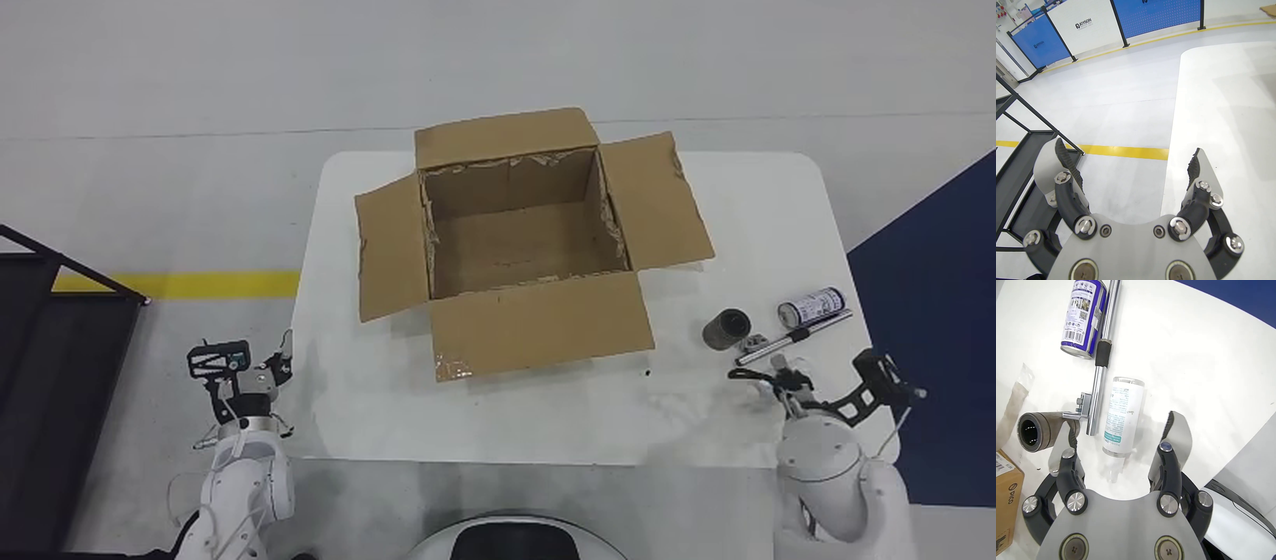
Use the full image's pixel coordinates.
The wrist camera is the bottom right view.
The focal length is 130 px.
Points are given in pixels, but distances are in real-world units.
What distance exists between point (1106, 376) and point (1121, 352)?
39 millimetres

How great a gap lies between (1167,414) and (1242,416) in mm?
82

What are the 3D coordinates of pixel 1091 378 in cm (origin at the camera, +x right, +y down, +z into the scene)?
(-7.1, -6.3, 19.0)

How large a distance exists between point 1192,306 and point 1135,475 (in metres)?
0.23

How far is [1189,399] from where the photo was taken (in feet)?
0.51

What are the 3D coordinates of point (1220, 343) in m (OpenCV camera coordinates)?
(0.095, -0.086, 0.139)

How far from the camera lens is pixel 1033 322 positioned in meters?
0.21

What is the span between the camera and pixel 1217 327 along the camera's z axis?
0.14 meters

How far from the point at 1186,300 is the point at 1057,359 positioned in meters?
0.21

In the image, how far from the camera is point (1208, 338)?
0.465ft

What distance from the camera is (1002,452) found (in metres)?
0.27

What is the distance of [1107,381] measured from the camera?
0.595 ft

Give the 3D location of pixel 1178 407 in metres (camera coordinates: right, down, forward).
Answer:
(0.050, -0.015, 0.159)

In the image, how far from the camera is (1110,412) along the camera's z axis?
15.5 cm

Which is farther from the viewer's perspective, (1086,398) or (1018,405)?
(1018,405)

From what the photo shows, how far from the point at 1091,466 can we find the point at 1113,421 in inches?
3.95

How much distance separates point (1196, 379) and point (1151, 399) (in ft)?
0.19

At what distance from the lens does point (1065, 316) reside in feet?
0.63

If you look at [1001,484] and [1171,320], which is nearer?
[1171,320]

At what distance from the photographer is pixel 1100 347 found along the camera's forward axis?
162 millimetres

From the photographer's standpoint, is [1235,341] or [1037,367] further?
[1037,367]
